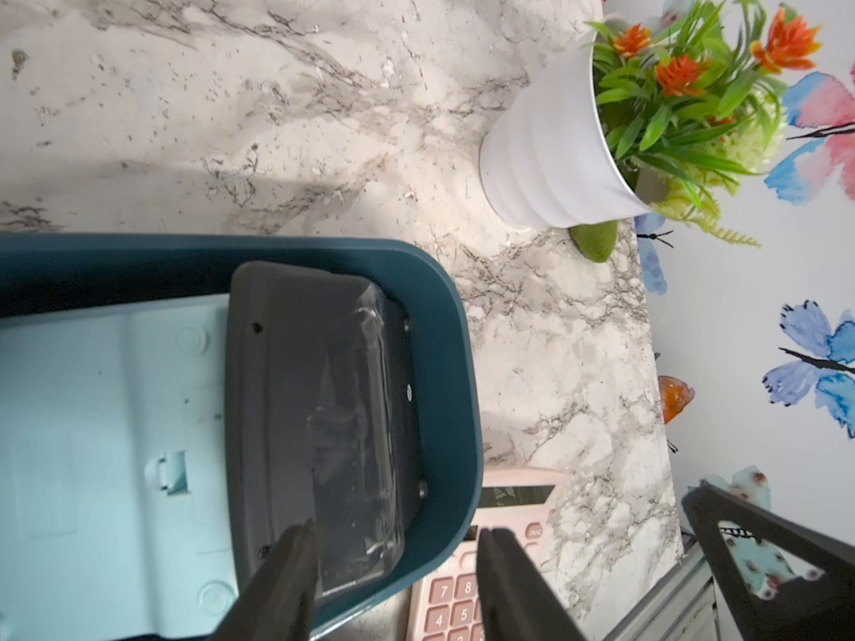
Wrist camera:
Prompt: In order to align with the calculator @ (445, 625), should the arm translate left or right?
Response: right

Prompt: remaining TCP advance to the calculator @ (445, 625), in centimeters?
Response: 9.2

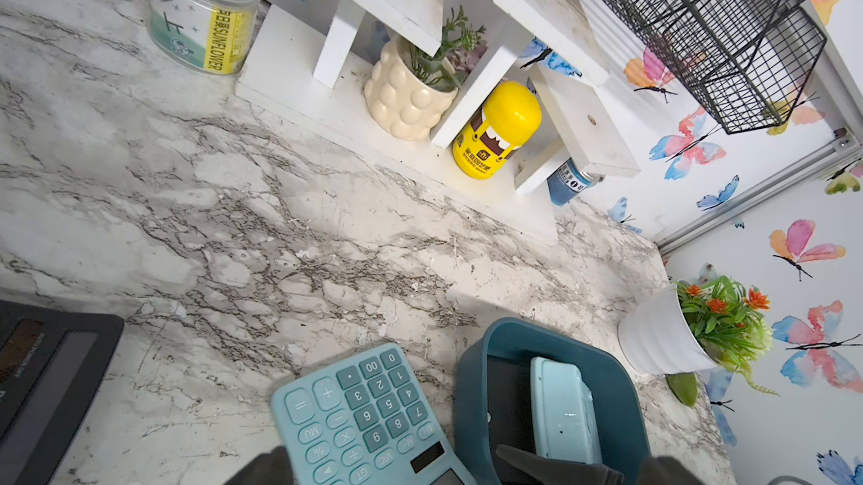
Prompt: In order to align with the dark teal storage box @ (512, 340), should the arm translate left or right?
Response: right

Prompt: remaining TCP advance to the black calculator @ (14, 363), in centimeters?
Response: 9.6

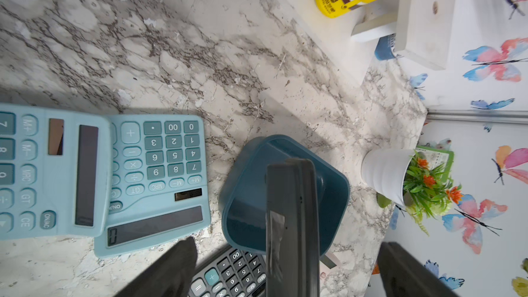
Prompt: In order to align with the small light-blue calculator @ (56, 145), should the arm translate left or right?
Response: left

Prompt: remaining TCP advance to the dark teal storage box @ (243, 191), in centimeters?
Response: 20.0

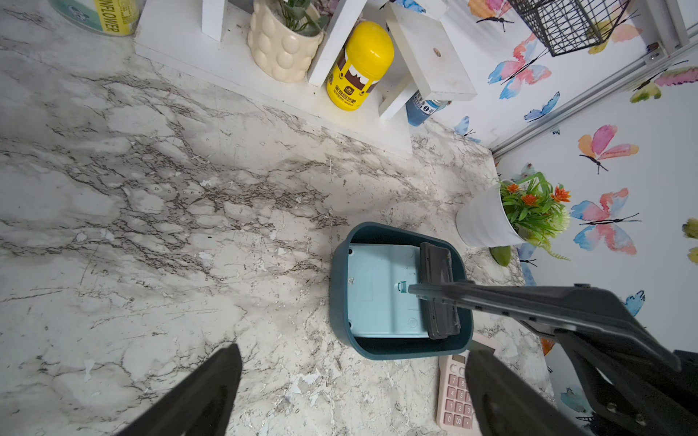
Prompt: In order to align with the calculator @ (456, 420), should the arm translate left or right?
Response: right

Prompt: remaining TCP advance to the calculator @ (456, 420), in centimeters?
Response: 14.7

